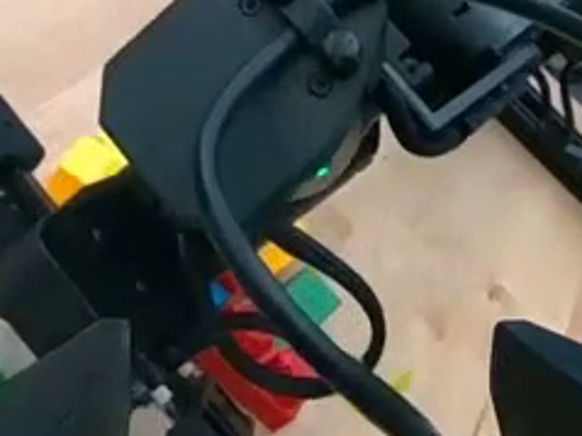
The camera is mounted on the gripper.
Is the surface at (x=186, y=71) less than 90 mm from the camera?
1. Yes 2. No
2.
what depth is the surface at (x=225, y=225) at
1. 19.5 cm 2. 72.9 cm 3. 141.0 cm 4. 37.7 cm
1.
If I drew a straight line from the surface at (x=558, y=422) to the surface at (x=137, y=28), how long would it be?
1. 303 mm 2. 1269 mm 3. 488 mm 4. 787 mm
3.
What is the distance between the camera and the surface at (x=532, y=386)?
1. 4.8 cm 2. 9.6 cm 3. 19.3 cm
2.
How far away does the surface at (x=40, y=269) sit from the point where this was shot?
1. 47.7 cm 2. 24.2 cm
2.
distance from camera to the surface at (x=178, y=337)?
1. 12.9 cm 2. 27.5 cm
2.
